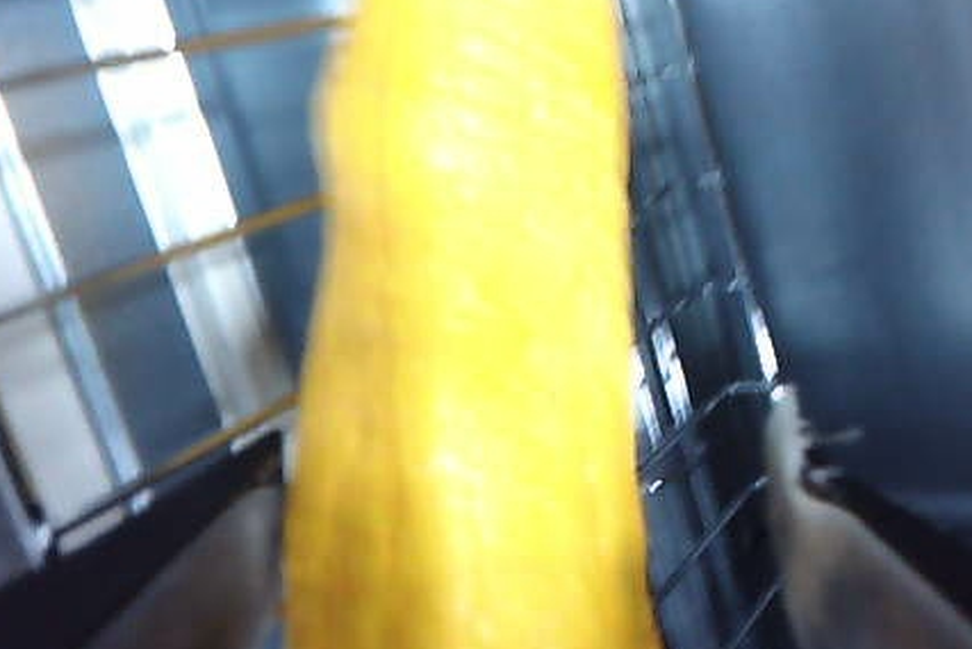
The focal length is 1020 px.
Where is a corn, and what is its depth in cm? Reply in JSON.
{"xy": [463, 379], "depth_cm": 11.4}
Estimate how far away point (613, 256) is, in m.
0.13
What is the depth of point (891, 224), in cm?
22.9
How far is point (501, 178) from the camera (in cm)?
12.4
